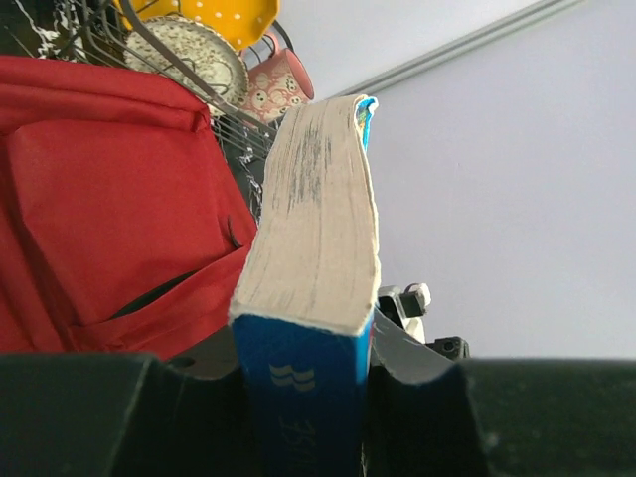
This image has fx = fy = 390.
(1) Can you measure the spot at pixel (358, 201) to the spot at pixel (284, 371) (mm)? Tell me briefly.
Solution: roughly 34 mm
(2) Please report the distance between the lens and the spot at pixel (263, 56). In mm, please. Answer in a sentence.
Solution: It's about 723 mm away.
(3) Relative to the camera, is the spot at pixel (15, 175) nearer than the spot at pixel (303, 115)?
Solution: no
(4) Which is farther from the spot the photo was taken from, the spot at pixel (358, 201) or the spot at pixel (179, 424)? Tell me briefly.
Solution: The spot at pixel (358, 201).
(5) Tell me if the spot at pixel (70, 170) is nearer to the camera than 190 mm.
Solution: no
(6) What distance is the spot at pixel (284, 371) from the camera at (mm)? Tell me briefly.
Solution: About 63 mm from the camera.
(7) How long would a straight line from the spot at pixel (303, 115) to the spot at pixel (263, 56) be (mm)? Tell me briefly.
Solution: Somewhere around 706 mm.
